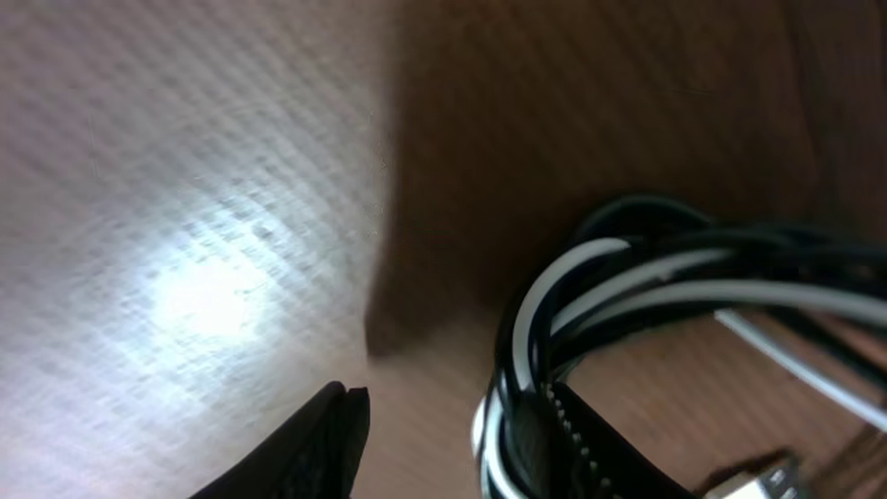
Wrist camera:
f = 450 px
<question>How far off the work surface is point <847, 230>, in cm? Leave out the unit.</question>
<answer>0.0</answer>
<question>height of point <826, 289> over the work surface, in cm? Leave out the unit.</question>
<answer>2.0</answer>
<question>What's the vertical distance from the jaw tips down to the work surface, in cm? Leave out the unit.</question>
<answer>1.5</answer>
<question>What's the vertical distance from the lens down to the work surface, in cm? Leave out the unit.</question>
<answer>8.5</answer>
